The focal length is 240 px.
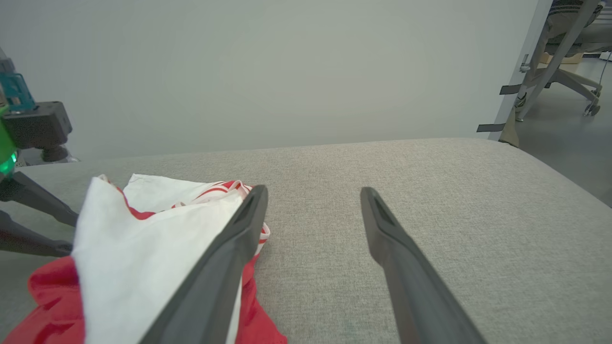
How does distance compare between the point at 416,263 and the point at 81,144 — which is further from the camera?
the point at 81,144

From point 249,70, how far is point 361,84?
251 mm

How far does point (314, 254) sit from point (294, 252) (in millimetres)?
18

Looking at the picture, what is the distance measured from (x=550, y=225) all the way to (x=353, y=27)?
0.439 meters

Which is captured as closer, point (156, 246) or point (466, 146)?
point (156, 246)

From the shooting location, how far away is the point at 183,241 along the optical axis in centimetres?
14.5

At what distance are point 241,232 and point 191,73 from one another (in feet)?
1.838

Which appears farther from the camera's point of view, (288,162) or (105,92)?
(105,92)

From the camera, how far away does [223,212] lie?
169 mm

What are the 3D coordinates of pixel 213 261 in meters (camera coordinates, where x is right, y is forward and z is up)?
(-0.027, 0.070, -0.027)

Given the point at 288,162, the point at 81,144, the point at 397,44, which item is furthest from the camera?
the point at 81,144

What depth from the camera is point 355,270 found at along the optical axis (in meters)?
0.186

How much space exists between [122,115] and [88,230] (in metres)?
0.614

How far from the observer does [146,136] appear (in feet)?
2.070

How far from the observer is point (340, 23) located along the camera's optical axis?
45.8 cm

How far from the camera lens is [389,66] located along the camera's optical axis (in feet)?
1.639

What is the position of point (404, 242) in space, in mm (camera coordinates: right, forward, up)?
(32, 77, -23)

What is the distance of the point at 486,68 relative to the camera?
1.608 feet

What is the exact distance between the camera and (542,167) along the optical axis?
0.306 metres

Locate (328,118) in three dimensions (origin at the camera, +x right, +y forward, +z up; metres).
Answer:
(0.056, 0.572, 0.128)

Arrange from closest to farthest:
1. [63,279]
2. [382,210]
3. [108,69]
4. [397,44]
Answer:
[382,210]
[63,279]
[397,44]
[108,69]

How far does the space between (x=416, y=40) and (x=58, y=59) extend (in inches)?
31.83

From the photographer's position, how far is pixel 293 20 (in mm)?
459
